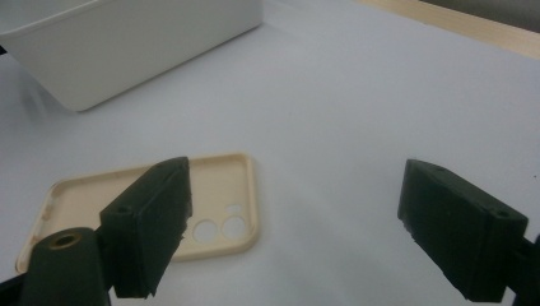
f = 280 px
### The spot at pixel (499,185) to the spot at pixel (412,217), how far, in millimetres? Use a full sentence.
From the spot at pixel (499,185) to the spot at pixel (412,217) it is 153 millimeters.

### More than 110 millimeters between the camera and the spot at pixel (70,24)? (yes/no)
Yes.

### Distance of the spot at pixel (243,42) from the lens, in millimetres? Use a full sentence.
The camera sees the spot at pixel (243,42) at a depth of 350 millimeters.

